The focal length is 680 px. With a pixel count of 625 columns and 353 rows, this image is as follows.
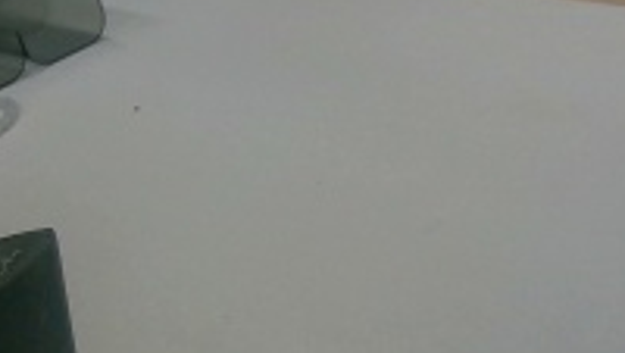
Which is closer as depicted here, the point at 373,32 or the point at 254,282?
the point at 254,282

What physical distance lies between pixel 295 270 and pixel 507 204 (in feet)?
0.273

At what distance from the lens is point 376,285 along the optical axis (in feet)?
0.729

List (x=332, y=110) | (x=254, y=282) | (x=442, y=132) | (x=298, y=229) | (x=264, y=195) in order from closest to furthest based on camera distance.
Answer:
(x=254, y=282), (x=298, y=229), (x=264, y=195), (x=442, y=132), (x=332, y=110)

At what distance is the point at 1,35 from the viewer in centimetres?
40.4

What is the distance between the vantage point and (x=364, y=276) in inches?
8.94

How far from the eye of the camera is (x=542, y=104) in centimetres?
31.1

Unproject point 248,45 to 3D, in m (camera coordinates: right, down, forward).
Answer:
(-0.037, -0.077, 0.419)

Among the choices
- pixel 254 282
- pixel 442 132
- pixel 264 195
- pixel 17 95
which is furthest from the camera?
pixel 17 95

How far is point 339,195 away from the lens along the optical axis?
271 mm

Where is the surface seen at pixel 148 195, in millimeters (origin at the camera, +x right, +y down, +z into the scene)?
(-68, 8, 290)

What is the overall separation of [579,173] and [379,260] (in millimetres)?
91

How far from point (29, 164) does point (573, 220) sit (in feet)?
0.797

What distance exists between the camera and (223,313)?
221 millimetres

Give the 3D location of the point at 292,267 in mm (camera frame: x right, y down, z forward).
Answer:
(-7, 32, 237)

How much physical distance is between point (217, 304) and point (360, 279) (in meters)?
0.049

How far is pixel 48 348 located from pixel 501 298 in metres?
0.159

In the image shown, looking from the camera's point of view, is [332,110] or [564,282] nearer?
[564,282]

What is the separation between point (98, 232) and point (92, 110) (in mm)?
117

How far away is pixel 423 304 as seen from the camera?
211 millimetres

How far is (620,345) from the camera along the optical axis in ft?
0.607

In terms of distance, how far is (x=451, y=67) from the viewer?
14.10 inches

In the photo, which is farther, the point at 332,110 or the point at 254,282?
the point at 332,110
